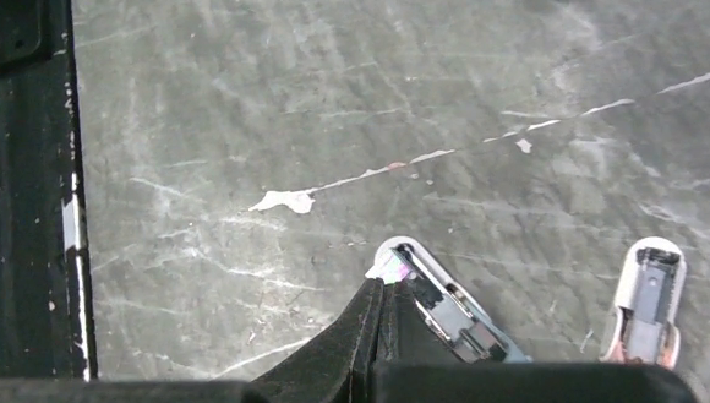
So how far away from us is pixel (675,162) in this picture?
The depth of pixel (675,162) is 257 mm.

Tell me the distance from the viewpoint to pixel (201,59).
The distance between the lens and pixel (201,59) is 344 mm.

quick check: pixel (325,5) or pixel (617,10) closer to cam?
The nearer to the camera, of pixel (325,5) and pixel (617,10), is pixel (617,10).

